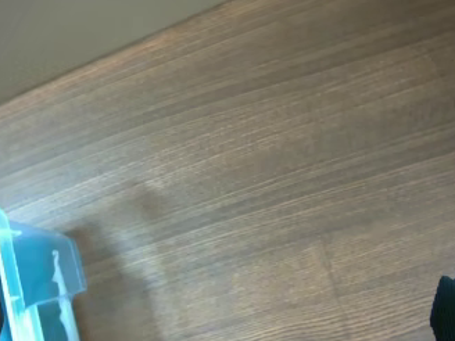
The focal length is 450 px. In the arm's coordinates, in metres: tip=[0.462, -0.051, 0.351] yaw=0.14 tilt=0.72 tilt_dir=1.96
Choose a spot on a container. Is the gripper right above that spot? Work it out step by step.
Container: pixel (35, 252)
Where the gripper would land: (307, 264)
Error right in the image ~ -0.245 m
Error up in the image ~ 0.008 m
Image right, in the arm's axes = (cos(yaw), sin(yaw)) = (cos(0.14), sin(0.14)) = (0.990, 0.140)
Image up, in the arm's axes = (-sin(yaw), cos(yaw)) = (-0.140, 0.990)
Move = error right * image right + error up * image up = -0.245 * (0.990, 0.140) + 0.008 * (-0.140, 0.990) = (-0.244, -0.026) m
Goal = tip + move = (0.462, -0.051) + (-0.244, -0.026) = (0.218, -0.077) m
Distance to move = sqrt((-0.244)**2 + (-0.026)**2) = 0.245 m
Lined up (within 0.02 m)? 0.245 >= 0.02, so no
